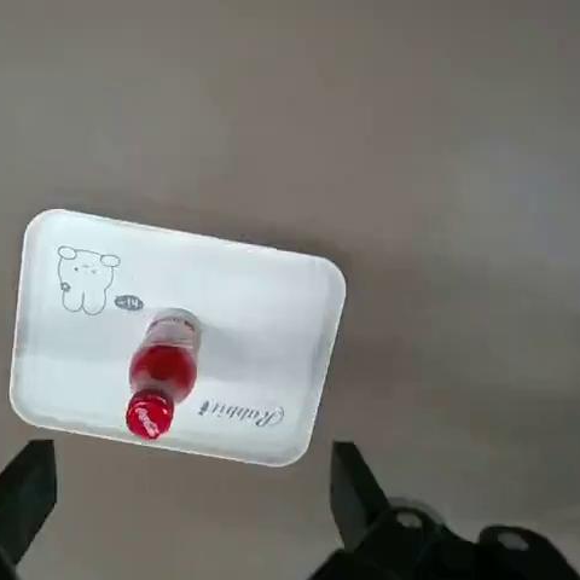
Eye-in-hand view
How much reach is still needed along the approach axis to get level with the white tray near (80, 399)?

Around 31.3 cm

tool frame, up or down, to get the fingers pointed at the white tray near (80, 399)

Down

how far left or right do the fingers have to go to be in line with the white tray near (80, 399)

Left: 14.1 cm

